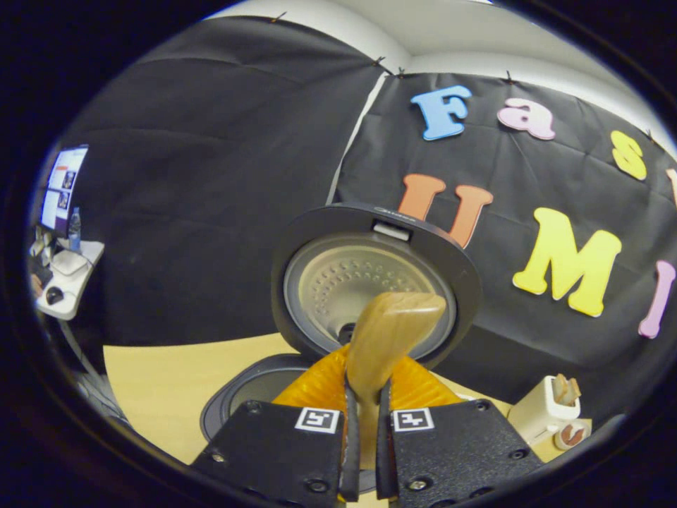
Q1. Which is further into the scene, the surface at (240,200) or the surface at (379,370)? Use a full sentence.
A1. Between the surface at (240,200) and the surface at (379,370), the greater distance from the camera belongs to the surface at (240,200).

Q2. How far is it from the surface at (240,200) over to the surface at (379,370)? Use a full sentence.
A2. The direct distance between the surface at (240,200) and the surface at (379,370) works out to 89.6 centimetres.

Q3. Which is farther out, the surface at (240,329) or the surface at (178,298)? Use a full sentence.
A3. Comparing how far the surface at (240,329) and the surface at (178,298) are from the camera, the farther is the surface at (240,329).

